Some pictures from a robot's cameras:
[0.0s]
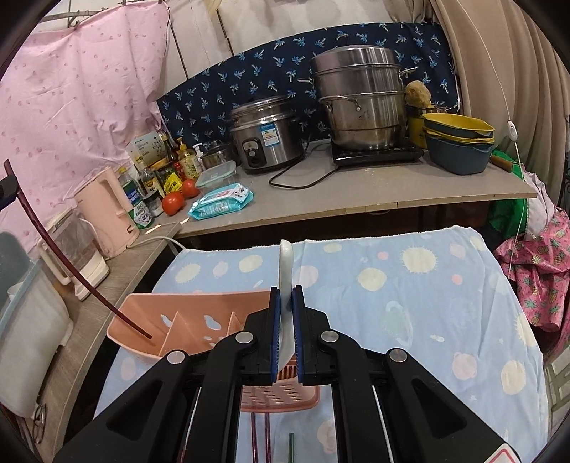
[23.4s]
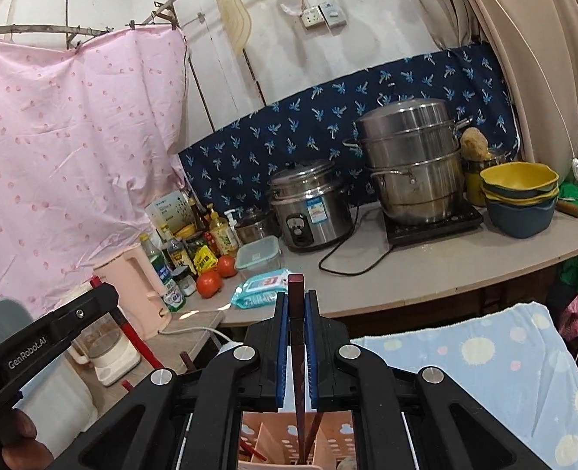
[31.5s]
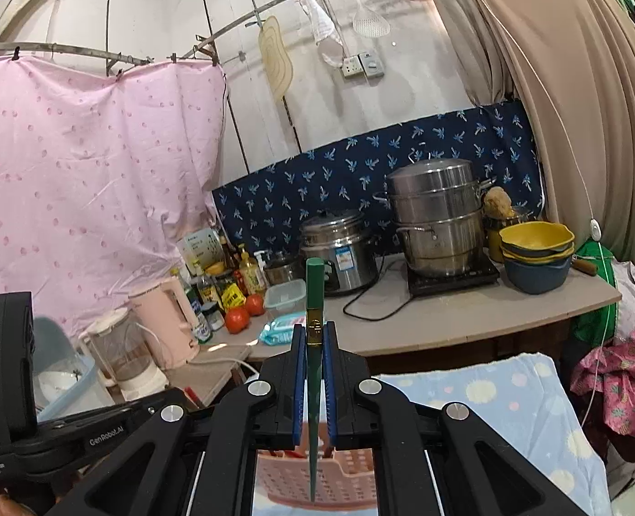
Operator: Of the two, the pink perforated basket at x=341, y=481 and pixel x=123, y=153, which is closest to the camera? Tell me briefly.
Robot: The pink perforated basket at x=341, y=481 is nearer the lens.
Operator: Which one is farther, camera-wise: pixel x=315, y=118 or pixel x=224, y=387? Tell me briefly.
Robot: Pixel x=315, y=118 is the farther one.
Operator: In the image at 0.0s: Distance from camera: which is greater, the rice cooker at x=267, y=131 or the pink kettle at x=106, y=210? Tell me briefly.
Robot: The rice cooker is further.
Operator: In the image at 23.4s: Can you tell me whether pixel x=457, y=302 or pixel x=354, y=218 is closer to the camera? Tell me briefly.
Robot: Pixel x=457, y=302 is the nearer one.
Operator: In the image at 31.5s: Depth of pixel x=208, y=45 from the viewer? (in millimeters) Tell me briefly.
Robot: Around 1079 mm.
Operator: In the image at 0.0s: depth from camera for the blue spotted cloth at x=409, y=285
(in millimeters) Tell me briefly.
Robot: Estimated at 289 mm.
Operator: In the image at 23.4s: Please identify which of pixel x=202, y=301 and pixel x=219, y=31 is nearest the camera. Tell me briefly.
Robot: Closer: pixel x=202, y=301
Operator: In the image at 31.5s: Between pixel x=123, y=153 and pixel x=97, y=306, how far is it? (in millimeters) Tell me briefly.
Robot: Around 567 mm, point to point.
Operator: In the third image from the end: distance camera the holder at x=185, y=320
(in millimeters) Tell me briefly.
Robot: 197 mm from the camera.
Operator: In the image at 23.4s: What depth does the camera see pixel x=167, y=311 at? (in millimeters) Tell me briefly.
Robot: Its depth is about 697 mm.
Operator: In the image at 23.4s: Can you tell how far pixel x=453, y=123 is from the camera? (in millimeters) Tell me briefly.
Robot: Around 560 mm.
